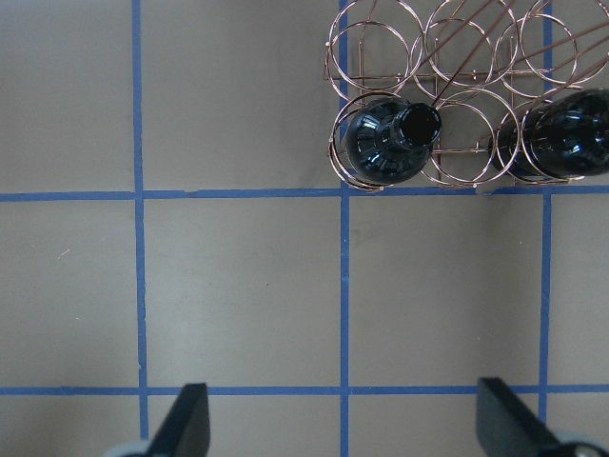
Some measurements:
Question: What is the true 3D distance from the spot at <400, 325> to the spot at <591, 188>? Write numbers in words.
Answer: Twenty-eight centimetres.

Question: Along the viewing direction, how far away is the spot at <400, 325>? Write numbers in words.
Answer: Fifty-three centimetres.

Question: What depth would a depth sensor at the camera report for the spot at <297, 189>? Write numbers in words.
Answer: Fifty-two centimetres.

Question: Of the spot at <313, 281> and the spot at <177, 416>, which has the smaller depth?
Answer: The spot at <177, 416>.

Question: Can you tell how far the spot at <192, 254> is from the camera? Write numbers in words.
Answer: Fifty-three centimetres.

Question: Not the pixel distance, the real one: how far is the spot at <297, 189> from the spot at <313, 281>? Write numbers in words.
Answer: Eleven centimetres.

